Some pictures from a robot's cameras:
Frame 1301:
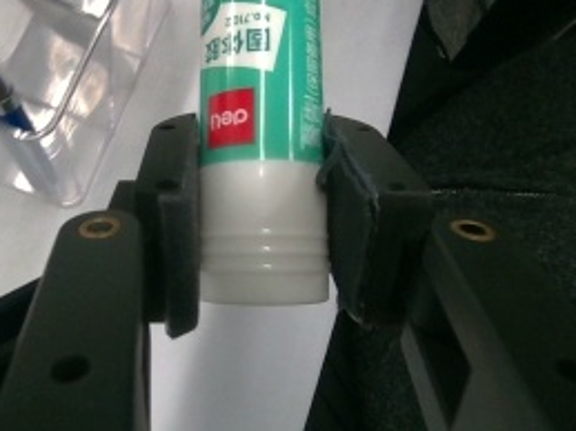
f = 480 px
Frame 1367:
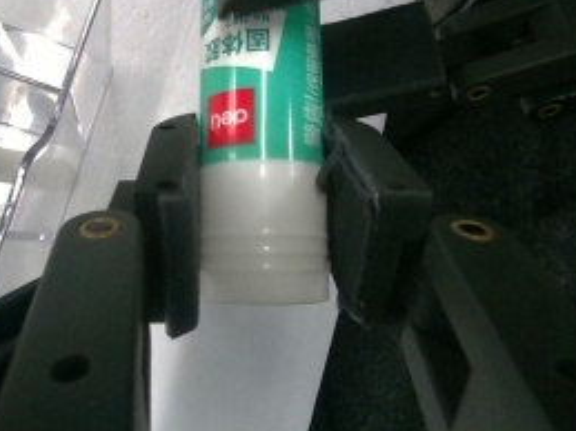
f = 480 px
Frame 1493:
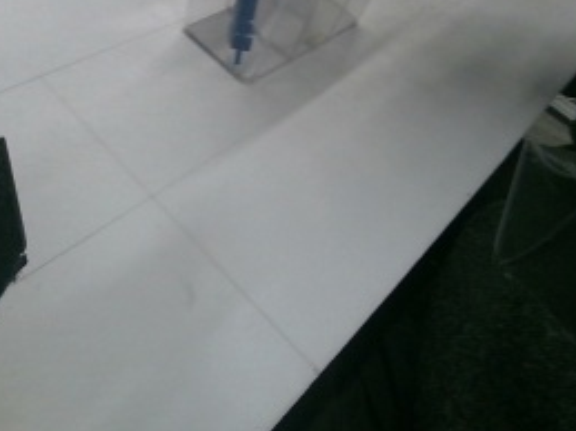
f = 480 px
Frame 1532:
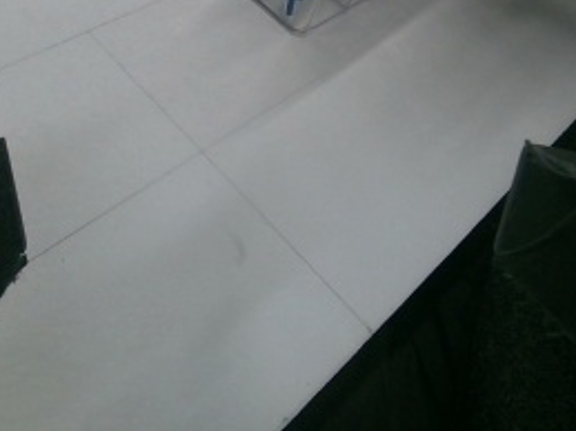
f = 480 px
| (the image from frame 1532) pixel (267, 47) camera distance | 262 mm. |
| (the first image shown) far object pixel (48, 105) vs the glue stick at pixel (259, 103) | Pixel (48, 105). |
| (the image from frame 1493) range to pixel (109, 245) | 201 mm. |
